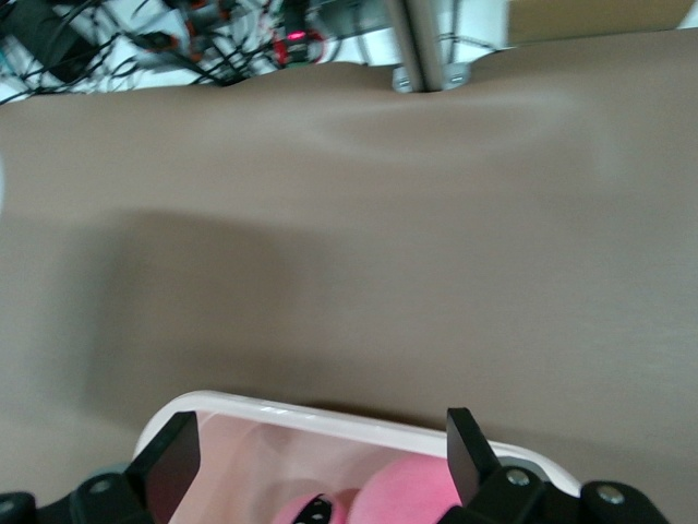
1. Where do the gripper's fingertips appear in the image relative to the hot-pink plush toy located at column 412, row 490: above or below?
In the image, the gripper's fingertips are above the hot-pink plush toy located at column 412, row 490.
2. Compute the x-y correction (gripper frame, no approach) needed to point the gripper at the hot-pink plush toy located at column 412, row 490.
Move the gripper 0.057 metres right and 0.123 metres down.
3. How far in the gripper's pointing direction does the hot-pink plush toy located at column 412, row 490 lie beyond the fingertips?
Close to 0.130 metres.
